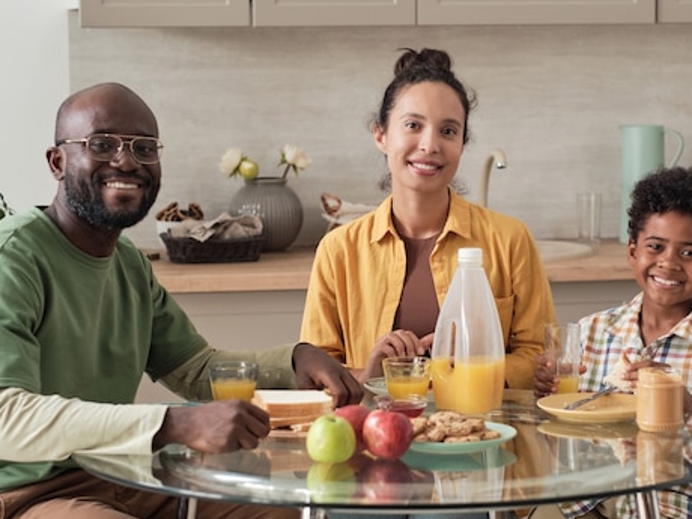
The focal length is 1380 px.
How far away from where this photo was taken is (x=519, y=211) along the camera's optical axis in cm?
428

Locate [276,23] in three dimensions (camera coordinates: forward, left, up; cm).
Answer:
(376, 19, 64)

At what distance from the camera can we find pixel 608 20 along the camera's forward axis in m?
3.84

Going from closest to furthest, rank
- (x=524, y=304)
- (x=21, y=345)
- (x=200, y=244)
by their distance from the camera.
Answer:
(x=21, y=345) → (x=524, y=304) → (x=200, y=244)

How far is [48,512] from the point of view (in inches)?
86.4

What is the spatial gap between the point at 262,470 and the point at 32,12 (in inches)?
98.2

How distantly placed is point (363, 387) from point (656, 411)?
1.83 feet

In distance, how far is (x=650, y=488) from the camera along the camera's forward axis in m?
1.83

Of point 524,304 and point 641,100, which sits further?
point 641,100

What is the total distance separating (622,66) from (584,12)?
0.48 meters

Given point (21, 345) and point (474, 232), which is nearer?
point (21, 345)

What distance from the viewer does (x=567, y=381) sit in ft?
7.72

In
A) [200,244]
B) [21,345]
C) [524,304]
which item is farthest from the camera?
[200,244]

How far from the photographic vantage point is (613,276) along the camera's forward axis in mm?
3601

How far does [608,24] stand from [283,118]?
3.40ft

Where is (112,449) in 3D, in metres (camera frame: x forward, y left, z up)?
(2.02, 0.34, -0.27)

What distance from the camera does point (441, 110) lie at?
273 cm

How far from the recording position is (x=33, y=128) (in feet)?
13.4

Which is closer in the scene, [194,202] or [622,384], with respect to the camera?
[622,384]

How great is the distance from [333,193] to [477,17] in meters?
0.74

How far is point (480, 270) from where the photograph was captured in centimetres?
225

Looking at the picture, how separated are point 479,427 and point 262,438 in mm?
321

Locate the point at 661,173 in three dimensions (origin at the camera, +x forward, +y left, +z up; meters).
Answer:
(2.68, -0.61, 0.17)
